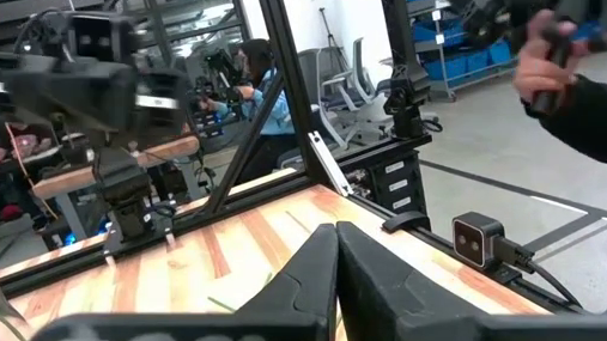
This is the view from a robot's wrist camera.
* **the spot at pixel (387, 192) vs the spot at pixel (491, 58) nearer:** the spot at pixel (387, 192)
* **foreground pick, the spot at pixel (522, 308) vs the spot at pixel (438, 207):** the spot at pixel (522, 308)
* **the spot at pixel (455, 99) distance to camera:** 5.03 meters
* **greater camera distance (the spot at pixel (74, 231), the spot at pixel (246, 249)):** the spot at pixel (74, 231)
